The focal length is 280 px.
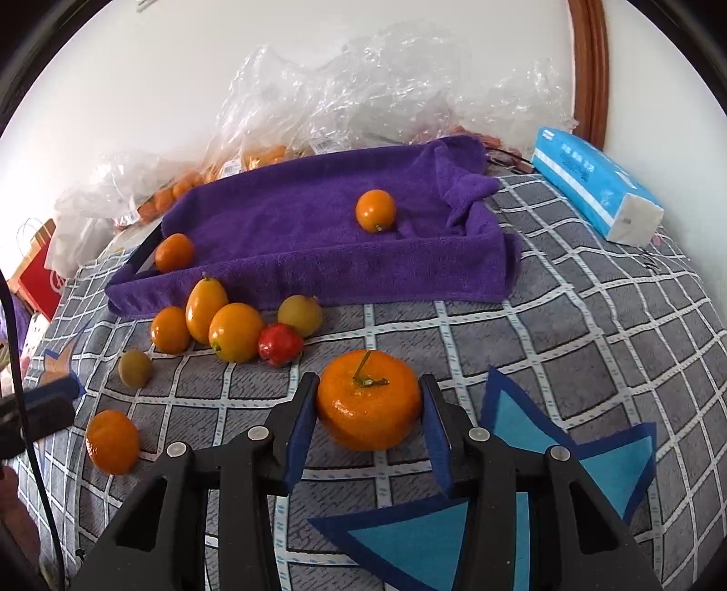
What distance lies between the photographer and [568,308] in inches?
5.27

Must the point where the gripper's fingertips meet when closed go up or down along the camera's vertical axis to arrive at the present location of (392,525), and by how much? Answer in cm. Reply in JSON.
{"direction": "down", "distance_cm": 4.6}

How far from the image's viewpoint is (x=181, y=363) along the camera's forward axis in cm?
15.5

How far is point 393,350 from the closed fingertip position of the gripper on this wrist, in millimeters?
25

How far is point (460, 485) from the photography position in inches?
2.41

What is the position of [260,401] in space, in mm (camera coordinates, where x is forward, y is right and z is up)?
(134, -57, -48)

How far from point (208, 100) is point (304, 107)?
0.21 metres

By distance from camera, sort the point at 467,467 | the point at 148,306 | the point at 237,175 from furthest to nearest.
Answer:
the point at 237,175, the point at 148,306, the point at 467,467

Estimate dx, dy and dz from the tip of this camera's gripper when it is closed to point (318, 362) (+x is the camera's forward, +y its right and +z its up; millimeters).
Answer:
(16, -28, 9)

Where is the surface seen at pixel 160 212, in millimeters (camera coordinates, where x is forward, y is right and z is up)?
(369, -366, 172)

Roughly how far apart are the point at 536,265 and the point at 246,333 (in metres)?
0.18

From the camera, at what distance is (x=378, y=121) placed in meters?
0.30

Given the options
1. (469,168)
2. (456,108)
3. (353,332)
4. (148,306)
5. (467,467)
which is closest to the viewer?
(467,467)

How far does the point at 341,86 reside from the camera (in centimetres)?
27.5

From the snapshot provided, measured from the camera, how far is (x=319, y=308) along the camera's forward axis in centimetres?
15.7

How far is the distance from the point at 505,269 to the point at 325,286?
0.349 feet

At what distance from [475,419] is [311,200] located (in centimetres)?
25.4

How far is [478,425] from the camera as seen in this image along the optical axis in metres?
0.11

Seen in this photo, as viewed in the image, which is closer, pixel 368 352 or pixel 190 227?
pixel 368 352

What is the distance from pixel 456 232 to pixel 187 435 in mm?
218

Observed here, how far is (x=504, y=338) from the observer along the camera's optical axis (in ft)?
0.46

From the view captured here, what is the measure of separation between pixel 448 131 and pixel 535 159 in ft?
0.39

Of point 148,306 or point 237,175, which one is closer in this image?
point 148,306

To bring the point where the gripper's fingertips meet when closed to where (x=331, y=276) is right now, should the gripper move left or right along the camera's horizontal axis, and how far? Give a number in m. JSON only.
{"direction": "left", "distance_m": 0.023}

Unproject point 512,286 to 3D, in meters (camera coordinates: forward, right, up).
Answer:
(0.161, 0.091, 0.015)

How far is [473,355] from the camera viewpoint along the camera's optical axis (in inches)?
5.40

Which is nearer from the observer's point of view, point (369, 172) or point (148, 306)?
point (148, 306)
